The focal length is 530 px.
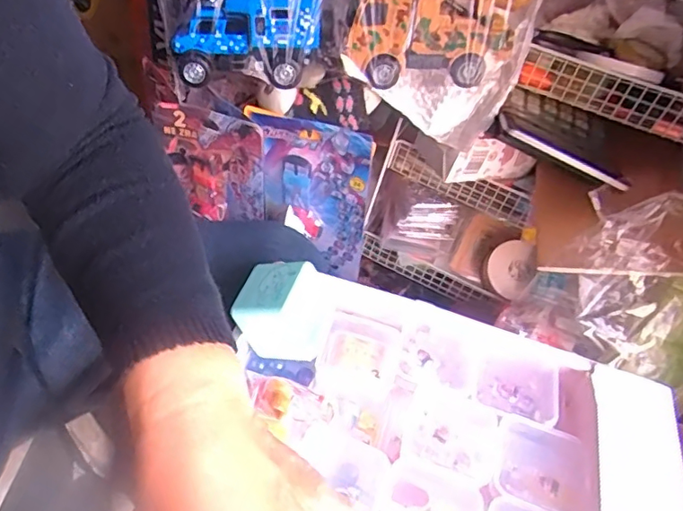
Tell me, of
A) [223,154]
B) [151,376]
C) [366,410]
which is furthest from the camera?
[223,154]

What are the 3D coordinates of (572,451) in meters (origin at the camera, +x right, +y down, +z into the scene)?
(0.143, 0.123, 0.363)

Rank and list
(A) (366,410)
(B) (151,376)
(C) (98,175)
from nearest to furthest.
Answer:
(B) (151,376) → (C) (98,175) → (A) (366,410)

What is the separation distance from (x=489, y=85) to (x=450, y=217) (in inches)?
7.74

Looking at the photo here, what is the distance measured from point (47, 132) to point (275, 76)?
0.891 ft

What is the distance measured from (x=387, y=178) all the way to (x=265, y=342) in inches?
16.52

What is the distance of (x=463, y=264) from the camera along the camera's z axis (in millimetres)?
727

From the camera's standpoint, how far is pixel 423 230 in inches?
27.97

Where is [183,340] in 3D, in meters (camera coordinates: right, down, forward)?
(-0.073, 0.039, 0.241)

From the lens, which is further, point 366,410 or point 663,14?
point 663,14

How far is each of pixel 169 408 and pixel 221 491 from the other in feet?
0.133

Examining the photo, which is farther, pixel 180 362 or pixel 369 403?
pixel 369 403

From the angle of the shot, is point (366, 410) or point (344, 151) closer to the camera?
point (366, 410)

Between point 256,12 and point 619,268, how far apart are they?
0.409 m

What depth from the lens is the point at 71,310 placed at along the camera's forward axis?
423 millimetres

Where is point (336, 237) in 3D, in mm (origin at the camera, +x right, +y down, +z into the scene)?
(-9, -24, 657)

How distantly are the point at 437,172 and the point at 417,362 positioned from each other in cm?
33.0

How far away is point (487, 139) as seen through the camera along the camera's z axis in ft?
1.900

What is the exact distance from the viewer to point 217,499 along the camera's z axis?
213mm

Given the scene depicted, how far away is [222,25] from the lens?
465 mm

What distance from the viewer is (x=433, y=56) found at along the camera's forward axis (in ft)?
1.576

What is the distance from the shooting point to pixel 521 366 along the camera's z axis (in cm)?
40.9

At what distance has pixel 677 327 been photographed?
559 mm
